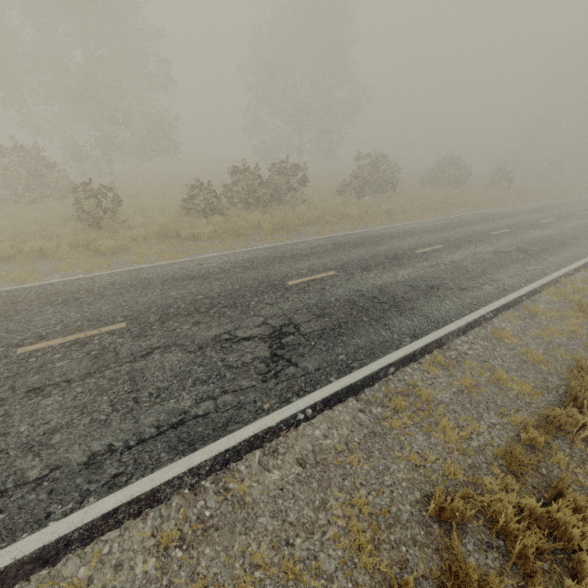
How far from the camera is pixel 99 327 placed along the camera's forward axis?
6.09 meters

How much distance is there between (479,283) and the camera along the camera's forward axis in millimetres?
9031

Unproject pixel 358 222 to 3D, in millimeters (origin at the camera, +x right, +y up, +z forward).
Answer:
(3642, 4004, 16531)

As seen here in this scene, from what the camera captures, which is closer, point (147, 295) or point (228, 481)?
point (228, 481)

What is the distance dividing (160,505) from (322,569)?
1910 mm

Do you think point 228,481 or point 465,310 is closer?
point 228,481

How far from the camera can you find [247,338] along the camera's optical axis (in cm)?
599

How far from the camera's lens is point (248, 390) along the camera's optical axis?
189 inches

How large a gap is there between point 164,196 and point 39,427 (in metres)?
19.3

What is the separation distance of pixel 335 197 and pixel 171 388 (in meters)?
21.5

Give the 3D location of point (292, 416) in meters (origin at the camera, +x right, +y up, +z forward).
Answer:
(-0.02, -1.87, 4.47)

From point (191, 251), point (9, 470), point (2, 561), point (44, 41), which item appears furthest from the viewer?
point (44, 41)

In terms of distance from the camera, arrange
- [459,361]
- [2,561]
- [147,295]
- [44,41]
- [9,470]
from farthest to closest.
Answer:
[44,41] → [147,295] → [459,361] → [9,470] → [2,561]

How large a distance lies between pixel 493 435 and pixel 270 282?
19.4 ft

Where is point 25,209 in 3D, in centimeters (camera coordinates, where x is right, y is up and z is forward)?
(-1385, 438, 1516)

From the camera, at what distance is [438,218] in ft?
57.9

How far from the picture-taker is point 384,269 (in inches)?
377

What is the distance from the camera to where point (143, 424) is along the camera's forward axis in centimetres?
416

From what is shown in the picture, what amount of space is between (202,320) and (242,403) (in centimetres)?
253

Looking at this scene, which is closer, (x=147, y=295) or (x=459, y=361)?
(x=459, y=361)

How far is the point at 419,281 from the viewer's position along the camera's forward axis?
888 cm

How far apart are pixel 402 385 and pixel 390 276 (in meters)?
4.53
